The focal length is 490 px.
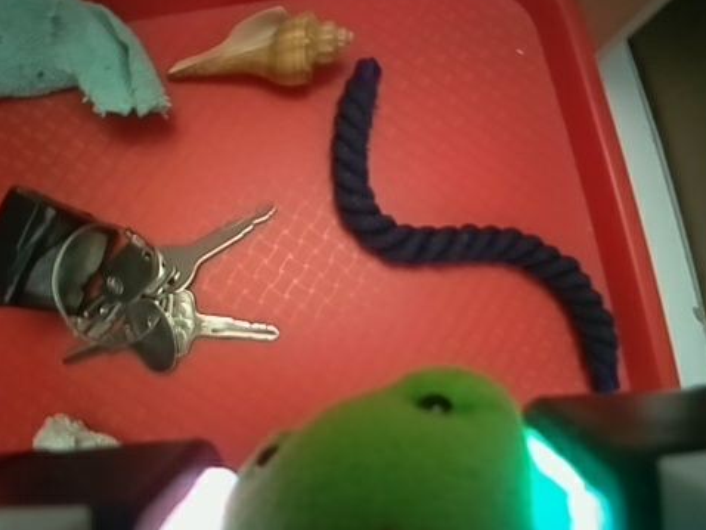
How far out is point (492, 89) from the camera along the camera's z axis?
244 mm

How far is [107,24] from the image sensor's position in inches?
8.05

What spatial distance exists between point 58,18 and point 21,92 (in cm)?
4.2

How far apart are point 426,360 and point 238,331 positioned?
8.5 centimetres

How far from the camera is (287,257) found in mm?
220

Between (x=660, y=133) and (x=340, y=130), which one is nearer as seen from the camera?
(x=340, y=130)

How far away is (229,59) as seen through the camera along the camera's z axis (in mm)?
218

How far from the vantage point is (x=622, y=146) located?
25.3 centimetres

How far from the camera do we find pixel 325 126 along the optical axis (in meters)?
0.231

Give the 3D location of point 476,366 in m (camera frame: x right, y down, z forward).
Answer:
(0.057, 0.047, 0.222)

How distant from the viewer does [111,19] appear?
0.204 meters

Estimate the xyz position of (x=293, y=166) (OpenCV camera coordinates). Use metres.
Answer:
(-0.027, -0.045, 0.227)

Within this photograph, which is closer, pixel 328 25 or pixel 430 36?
pixel 328 25

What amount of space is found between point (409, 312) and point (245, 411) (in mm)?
85

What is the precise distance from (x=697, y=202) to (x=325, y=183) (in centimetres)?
19.3

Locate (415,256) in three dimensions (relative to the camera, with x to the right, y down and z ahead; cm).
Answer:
(2.7, -0.4, 21.2)

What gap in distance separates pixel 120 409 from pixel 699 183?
299 millimetres

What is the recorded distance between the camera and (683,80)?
0.236 metres

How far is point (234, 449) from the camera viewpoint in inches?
8.11

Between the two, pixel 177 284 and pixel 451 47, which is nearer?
pixel 177 284

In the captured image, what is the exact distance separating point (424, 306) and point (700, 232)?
155mm
